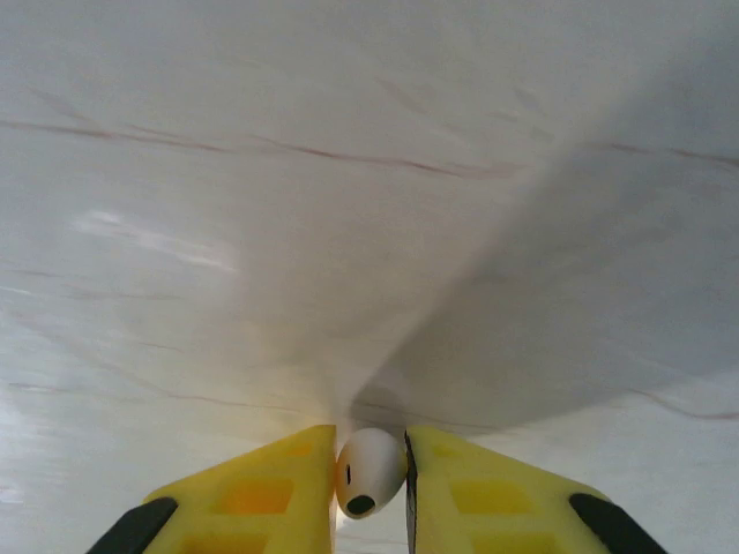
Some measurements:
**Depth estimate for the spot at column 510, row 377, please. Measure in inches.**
3.4 inches

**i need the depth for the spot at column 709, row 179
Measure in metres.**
0.068 metres

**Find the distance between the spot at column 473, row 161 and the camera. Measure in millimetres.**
67 millimetres

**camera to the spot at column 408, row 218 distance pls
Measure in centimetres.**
7.1 centimetres

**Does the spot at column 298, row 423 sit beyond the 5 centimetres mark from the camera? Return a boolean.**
true

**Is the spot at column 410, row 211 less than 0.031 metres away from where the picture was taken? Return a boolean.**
false

